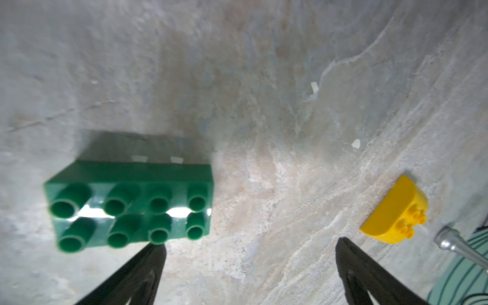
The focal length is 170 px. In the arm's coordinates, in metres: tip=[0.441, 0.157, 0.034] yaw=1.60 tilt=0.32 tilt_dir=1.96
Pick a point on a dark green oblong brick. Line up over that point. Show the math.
Dark green oblong brick: pixel (129, 203)
Where the gripper would land: (238, 214)
Gap right in the image ≈ -0.052 m
Gap up in the image ≈ 0.036 m
Image right, in the arm's axes = (cos(yaw), sin(yaw)) = (cos(1.60), sin(1.60)) = (-0.029, 1.000)
Image up, in the arm's axes = (-sin(yaw), cos(yaw)) = (-1.000, -0.029)
Move = gap right * image right + gap up * image up = -0.052 * (-0.029, 1.000) + 0.036 * (-1.000, -0.029) = (-0.034, -0.053) m
Goal = tip + move = (0.441, 0.157) + (-0.034, -0.053) = (0.407, 0.104) m
Distance to move = sqrt((-0.034)^2 + (-0.053)^2) = 0.063 m
Lined up already (within 0.02 m)? 0.063 >= 0.02, so no
